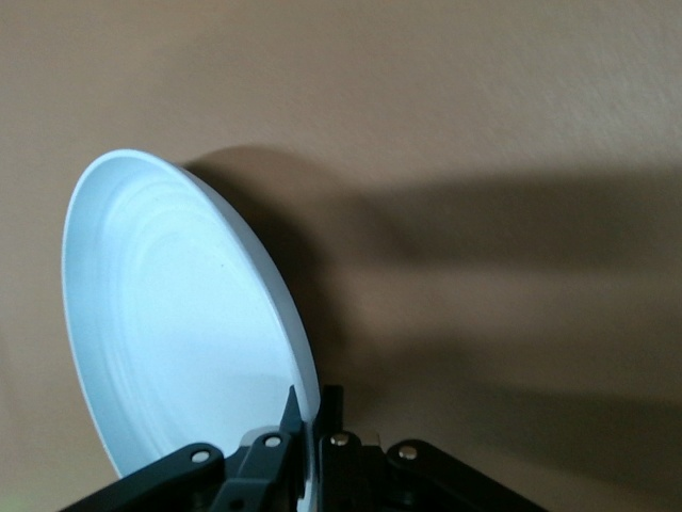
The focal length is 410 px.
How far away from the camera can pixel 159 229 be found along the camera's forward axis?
20.8 cm

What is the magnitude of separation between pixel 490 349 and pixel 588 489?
0.05 m

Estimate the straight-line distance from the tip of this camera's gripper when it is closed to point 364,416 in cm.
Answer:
2.3

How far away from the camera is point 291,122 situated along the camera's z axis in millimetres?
165

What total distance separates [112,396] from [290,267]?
161 millimetres

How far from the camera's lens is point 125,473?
23.9 centimetres

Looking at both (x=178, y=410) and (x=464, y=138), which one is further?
(x=178, y=410)

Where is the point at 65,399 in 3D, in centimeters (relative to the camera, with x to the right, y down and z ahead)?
(-21.9, 11.1, 32.1)

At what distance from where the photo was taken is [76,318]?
0.799ft

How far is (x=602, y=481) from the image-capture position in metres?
0.13

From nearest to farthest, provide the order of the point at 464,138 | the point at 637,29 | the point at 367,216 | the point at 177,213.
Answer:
the point at 637,29 < the point at 464,138 < the point at 367,216 < the point at 177,213

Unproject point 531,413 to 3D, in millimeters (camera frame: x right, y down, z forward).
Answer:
(63, 53, 138)

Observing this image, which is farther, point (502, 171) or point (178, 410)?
point (178, 410)

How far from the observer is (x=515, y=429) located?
14.2cm

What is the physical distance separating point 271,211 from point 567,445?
0.461 ft

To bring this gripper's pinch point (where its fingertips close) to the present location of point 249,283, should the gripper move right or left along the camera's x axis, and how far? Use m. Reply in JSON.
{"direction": "left", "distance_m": 0.031}

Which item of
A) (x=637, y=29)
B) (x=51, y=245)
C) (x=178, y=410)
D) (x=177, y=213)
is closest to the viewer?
(x=637, y=29)

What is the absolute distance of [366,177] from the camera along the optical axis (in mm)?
153

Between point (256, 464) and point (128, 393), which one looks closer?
point (256, 464)

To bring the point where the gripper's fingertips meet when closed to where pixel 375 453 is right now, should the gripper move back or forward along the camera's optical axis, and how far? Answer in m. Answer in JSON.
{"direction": "back", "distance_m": 0.046}

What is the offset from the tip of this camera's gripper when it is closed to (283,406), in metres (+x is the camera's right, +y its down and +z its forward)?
(-0.016, 0.008, 0.024)

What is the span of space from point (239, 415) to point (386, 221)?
128mm

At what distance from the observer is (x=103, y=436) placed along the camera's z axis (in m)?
0.25

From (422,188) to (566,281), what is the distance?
54mm

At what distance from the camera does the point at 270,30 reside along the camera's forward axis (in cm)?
16.2

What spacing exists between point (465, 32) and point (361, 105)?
4.1 cm

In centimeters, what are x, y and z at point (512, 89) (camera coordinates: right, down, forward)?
(5.1, -5.1, 12.3)
